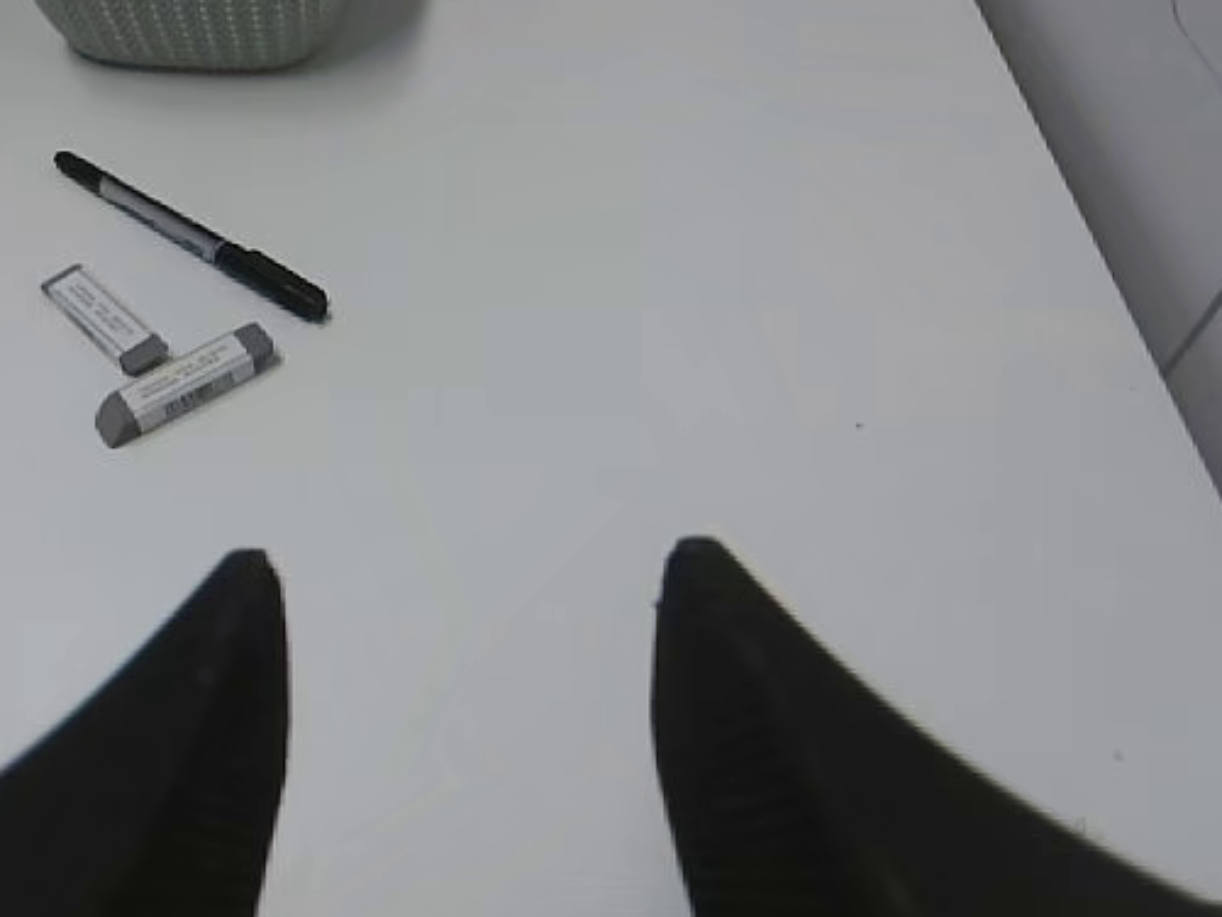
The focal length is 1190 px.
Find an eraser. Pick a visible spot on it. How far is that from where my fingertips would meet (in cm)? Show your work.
Where the fingertips would meet: pixel (478, 633), depth ≈ 12.1 cm
Eraser: pixel (218, 367), depth ≈ 41.5 cm
Ahead = object depth - fingertip depth = 41.5 - 12.1 = 29.4 cm
Right of the fingertips ≈ -9.3 cm
Down from the fingertips ≈ -3.1 cm
Straight-line distance = √(ahead² + right² + down²) = √(29.4² + (-9.3)² + (-3.1)²) = 31.0 cm
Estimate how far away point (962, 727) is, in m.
0.350
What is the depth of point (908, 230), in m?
0.471
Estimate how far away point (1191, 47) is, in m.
0.439
